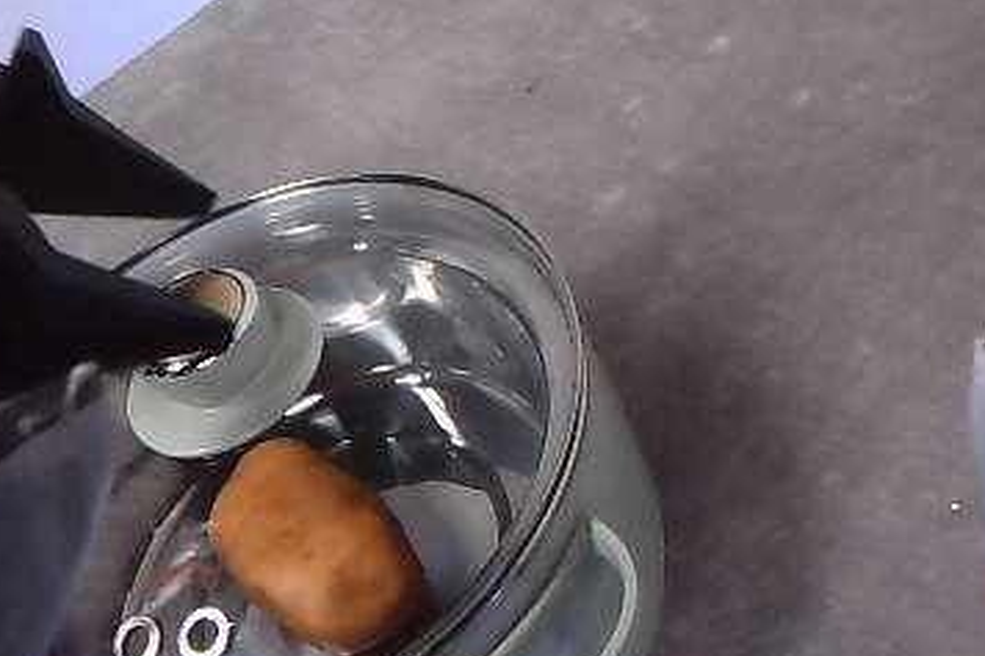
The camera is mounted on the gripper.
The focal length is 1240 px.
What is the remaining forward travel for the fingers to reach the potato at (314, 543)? Roughly 251 mm
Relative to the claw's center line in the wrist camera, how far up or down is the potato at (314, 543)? 216 mm down
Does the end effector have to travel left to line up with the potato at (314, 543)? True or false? True
